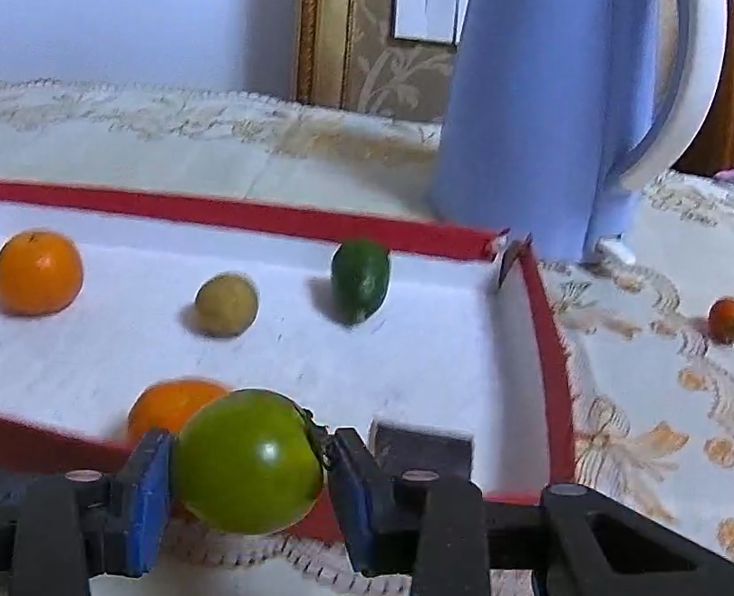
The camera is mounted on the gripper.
**Checking: how far is the green fruit at <248, 475> from my camera right now?
A. 12.5cm B. 6.9cm**
A

**Which has the larger distance to the camera, point <7, 165> or the tray at <553, 349>?
A. the tray at <553, 349> B. point <7, 165>**
B

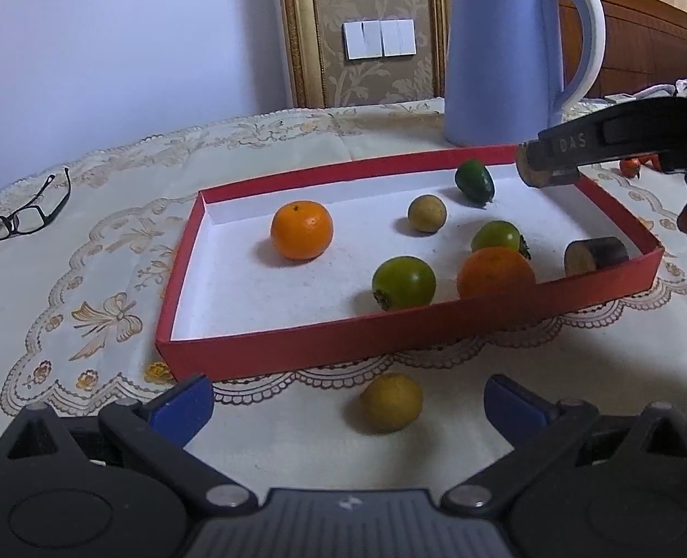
**Checking: how far is the yellowish round fruit at <426, 213> from my camera right now?
A. 29.8cm B. 41.9cm**
A

**Which has the larger distance to the camera, the dark green fruit at <473, 180> or point <352, 104>?
A. point <352, 104> B. the dark green fruit at <473, 180>**
A

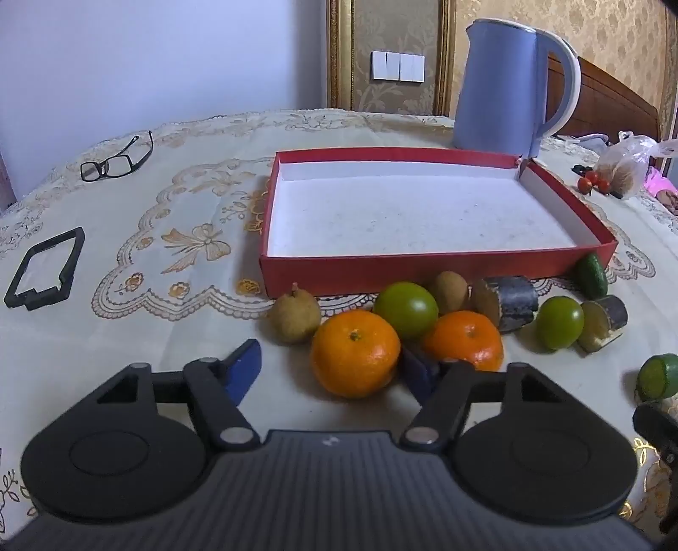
**Checking: how far is the empty red box at <424, 271> from my camera right now?
A. 19.5cm B. 13.6cm**
A

**Which has the larger distance to the camera, point <575, 187> or point <145, 85>?
A. point <575, 187> B. point <145, 85>**
B

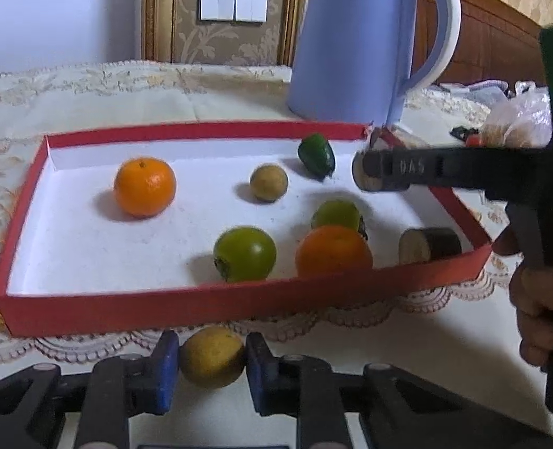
**Checking: how far is the red tray at <141, 309> from my camera right now?
A. 10.4cm B. 6.1cm C. 17.8cm**
C

**Which has the larger distance to the camera, the small yellow-brown fruit at <212, 357> or point <504, 30>?
A. the small yellow-brown fruit at <212, 357> B. point <504, 30>**
B

